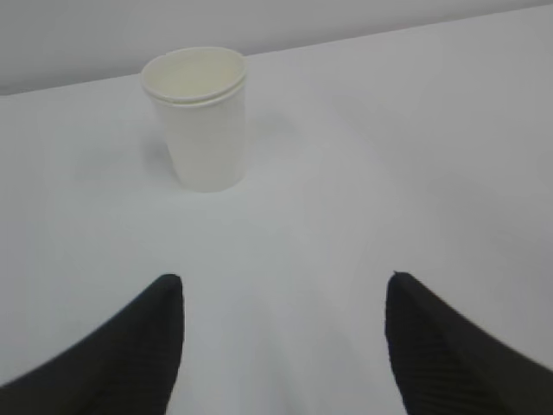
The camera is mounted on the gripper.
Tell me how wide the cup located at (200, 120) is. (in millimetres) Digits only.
57
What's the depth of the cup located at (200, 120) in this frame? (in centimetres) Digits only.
26.8
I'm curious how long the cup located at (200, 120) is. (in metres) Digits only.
0.102
